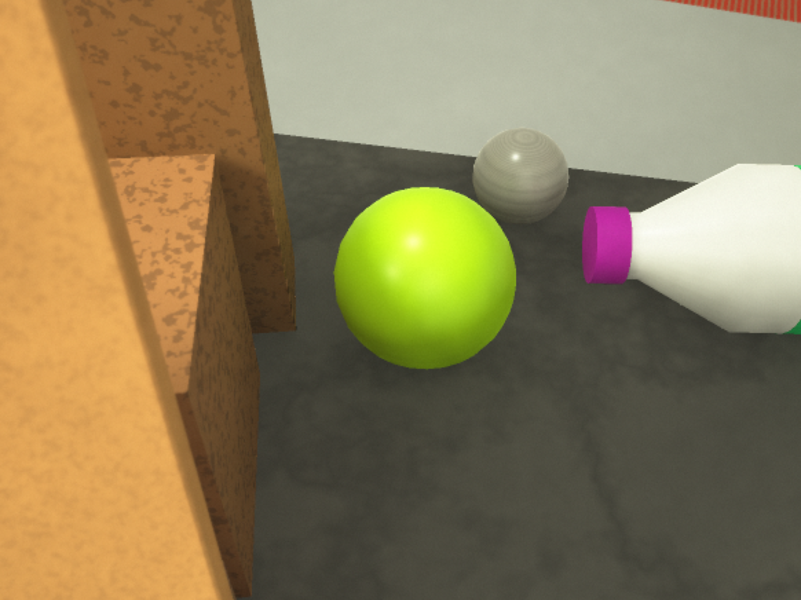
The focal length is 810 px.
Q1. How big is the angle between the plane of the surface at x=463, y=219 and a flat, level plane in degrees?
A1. 23 deg

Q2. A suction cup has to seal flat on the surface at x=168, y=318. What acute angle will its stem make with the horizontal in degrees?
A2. 90 deg

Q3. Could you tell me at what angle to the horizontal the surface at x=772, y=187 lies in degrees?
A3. 6 deg

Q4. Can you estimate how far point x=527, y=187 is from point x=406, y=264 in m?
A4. 0.098 m

